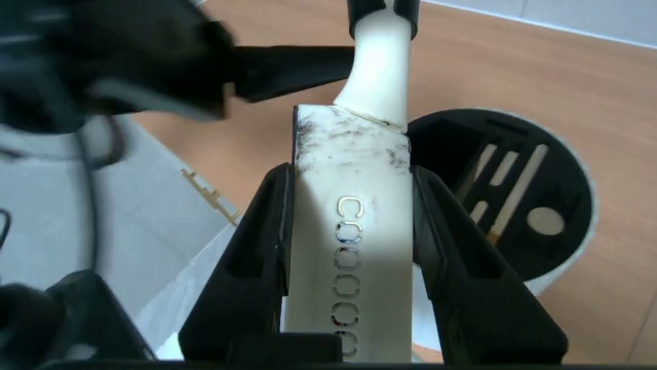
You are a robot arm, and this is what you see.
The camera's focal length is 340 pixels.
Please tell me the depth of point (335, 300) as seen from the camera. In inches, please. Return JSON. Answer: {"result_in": 4.4}
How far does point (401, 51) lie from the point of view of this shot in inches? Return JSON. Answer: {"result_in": 5.4}
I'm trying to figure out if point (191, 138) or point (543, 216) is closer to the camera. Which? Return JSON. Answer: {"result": "point (543, 216)"}
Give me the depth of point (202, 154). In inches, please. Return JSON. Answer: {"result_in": 24.6}
